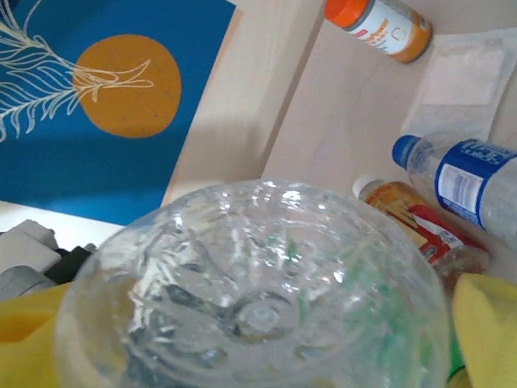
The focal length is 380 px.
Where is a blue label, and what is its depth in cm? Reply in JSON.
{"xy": [470, 164], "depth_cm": 25.1}
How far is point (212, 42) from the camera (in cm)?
62.9
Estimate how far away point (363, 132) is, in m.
0.452
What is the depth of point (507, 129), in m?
0.299
